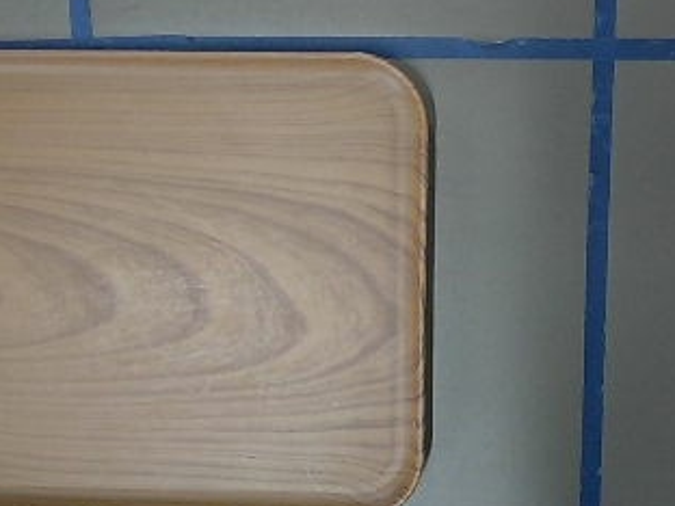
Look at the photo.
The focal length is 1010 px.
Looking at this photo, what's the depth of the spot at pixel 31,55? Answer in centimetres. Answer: The estimated depth of the spot at pixel 31,55 from the camera is 48 centimetres.
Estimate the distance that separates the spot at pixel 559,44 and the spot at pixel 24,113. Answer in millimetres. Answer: The straight-line distance between the spot at pixel 559,44 and the spot at pixel 24,113 is 252 millimetres.
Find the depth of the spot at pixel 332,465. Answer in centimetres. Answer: Seen from the camera, the spot at pixel 332,465 lies at a depth of 50 centimetres.
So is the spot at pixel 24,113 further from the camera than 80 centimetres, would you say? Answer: No
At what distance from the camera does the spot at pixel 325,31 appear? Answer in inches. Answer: The depth of the spot at pixel 325,31 is 18 inches.
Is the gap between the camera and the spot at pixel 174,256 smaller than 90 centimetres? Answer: Yes
